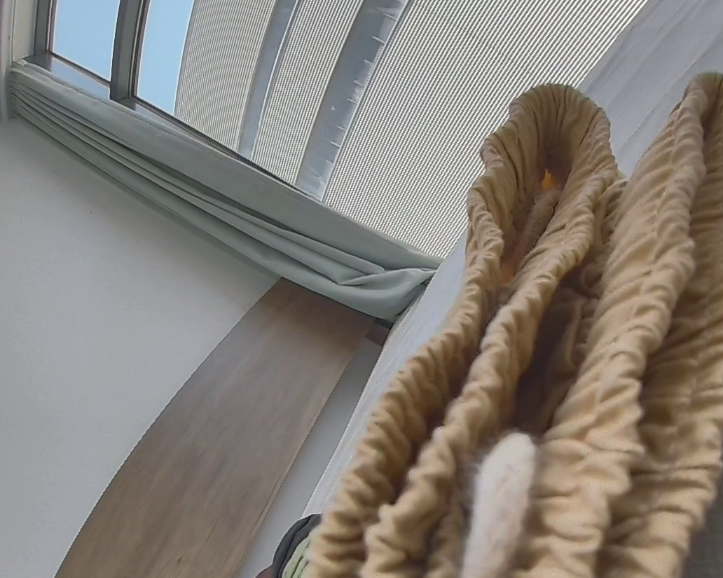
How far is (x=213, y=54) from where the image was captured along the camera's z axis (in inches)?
46.62

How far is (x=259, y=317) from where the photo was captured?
1278 millimetres

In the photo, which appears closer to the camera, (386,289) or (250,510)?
(250,510)

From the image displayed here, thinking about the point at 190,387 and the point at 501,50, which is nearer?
the point at 501,50

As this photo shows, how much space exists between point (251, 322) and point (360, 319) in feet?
1.27

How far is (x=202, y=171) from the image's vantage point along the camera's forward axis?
50.64 inches

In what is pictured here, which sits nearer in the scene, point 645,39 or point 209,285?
point 645,39

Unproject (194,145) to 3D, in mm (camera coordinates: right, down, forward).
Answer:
(-610, -507, 1275)

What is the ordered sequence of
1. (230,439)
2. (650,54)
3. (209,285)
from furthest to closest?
1. (209,285)
2. (230,439)
3. (650,54)

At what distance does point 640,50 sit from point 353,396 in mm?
1116

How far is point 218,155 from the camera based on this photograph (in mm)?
1255

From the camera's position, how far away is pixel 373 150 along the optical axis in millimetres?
1122

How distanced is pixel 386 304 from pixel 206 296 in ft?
2.15

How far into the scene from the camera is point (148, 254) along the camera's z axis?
4.562 feet

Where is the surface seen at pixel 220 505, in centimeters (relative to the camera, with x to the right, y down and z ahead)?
(-38.6, 52.2, 83.2)

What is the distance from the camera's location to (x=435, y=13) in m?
0.84

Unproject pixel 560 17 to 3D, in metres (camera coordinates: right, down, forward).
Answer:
(0.432, -0.696, 0.701)

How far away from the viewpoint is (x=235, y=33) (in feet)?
3.65

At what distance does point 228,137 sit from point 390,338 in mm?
939

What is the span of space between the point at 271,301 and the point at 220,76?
2.664 feet

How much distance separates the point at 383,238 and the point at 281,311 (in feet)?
1.45

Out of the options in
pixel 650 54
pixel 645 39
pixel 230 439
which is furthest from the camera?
pixel 230 439

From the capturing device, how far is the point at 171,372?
109.4 centimetres
